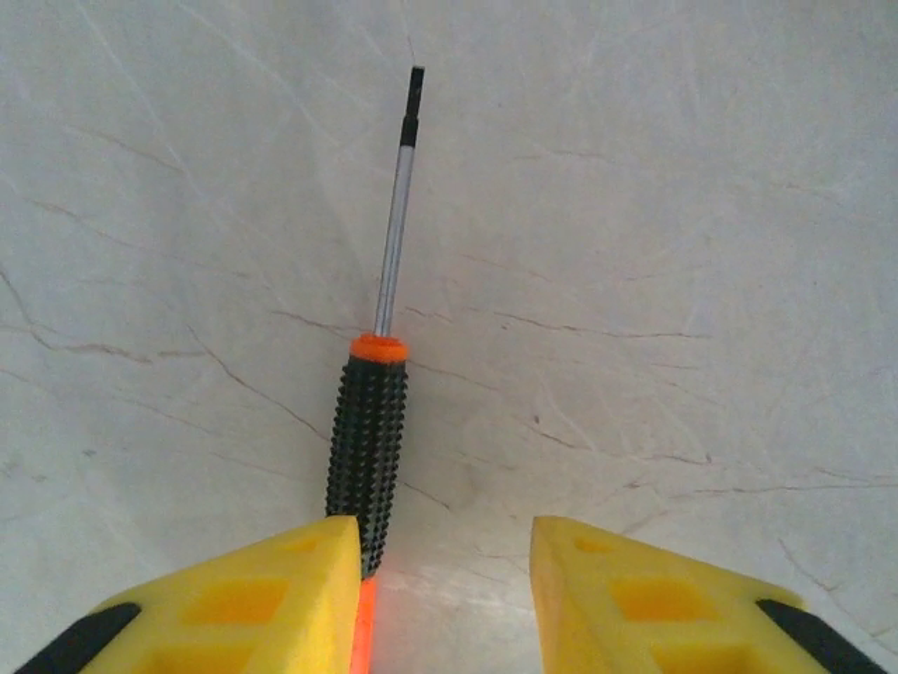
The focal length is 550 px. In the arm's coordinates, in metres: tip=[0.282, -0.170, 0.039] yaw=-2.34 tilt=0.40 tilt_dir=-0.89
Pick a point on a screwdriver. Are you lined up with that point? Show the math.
Screwdriver: at (366, 450)
Going straight down, the gripper lands at: (439, 501)
Gap right in the picture ~ -0.014 m
Gap up in the picture ~ 0.014 m
Picture right, in the arm's axes = (cos(yaw), sin(yaw)) = (cos(-2.34), sin(-2.34)) = (-0.696, -0.718)
Picture up, in the arm's axes = (-sin(yaw), cos(yaw)) = (0.718, -0.696)
Move = gap right * picture right + gap up * picture up = -0.014 * (-0.696, -0.718) + 0.014 * (0.718, -0.696) = (0.020, 0.000) m
New position = tip + move = (0.282, -0.170) + (0.020, 0.000) = (0.302, -0.170) m
Length of the move = sqrt(0.020**2 + 0.000**2) = 0.02000 m
Lined up (within 0.02 m)? 0.02000 >= 0.02, so no
